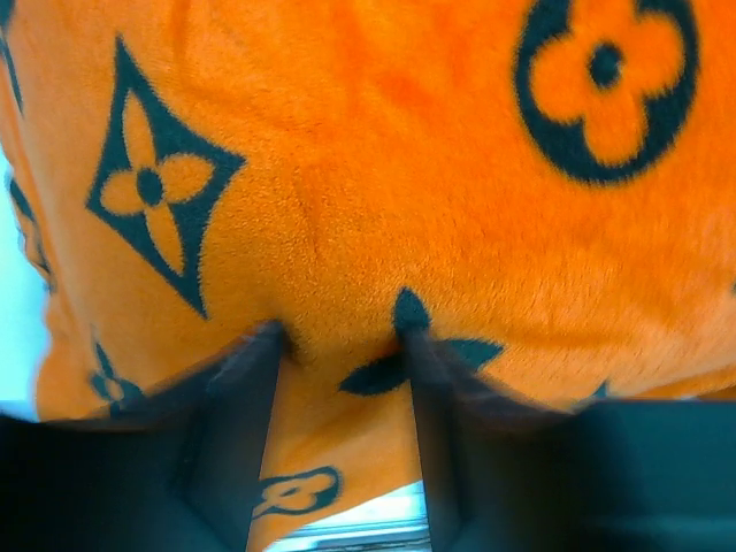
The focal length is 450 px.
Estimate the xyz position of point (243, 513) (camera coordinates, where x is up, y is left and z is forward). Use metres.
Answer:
(-0.055, 0.028, 0.102)

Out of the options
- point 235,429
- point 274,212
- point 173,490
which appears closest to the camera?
point 173,490

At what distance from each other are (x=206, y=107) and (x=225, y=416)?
101mm

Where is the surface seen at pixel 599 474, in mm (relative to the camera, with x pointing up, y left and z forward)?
(-16, -19, 35)

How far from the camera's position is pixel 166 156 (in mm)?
147

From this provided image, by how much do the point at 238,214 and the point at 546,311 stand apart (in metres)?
0.109

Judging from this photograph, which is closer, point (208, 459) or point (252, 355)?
point (208, 459)

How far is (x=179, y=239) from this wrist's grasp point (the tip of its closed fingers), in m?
0.065

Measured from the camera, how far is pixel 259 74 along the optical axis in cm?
14.0

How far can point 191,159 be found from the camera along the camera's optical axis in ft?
0.479

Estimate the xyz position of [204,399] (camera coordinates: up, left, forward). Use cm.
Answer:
(-2.3, 2.9, 8.1)

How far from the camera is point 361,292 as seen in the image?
5.87 inches

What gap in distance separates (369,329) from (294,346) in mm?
29

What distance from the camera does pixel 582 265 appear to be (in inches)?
5.95

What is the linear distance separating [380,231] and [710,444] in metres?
0.120

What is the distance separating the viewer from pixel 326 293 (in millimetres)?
150

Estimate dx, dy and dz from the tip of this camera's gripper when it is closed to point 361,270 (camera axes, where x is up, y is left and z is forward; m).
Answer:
(0.019, -0.004, -0.002)

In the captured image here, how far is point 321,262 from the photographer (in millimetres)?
148

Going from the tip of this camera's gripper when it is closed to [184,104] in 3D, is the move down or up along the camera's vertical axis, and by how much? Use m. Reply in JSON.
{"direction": "up", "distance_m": 0.072}

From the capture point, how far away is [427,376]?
0.326 feet

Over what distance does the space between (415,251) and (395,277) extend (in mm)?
11

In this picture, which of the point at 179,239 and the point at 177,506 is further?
the point at 179,239

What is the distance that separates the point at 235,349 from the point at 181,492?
0.158 ft

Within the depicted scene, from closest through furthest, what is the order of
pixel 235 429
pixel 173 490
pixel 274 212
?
1. pixel 173 490
2. pixel 235 429
3. pixel 274 212

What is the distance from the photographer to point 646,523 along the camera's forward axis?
3.0 cm

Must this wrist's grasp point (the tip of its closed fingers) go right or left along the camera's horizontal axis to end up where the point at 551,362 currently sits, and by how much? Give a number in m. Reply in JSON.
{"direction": "right", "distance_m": 0.074}

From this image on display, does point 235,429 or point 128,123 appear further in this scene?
point 128,123
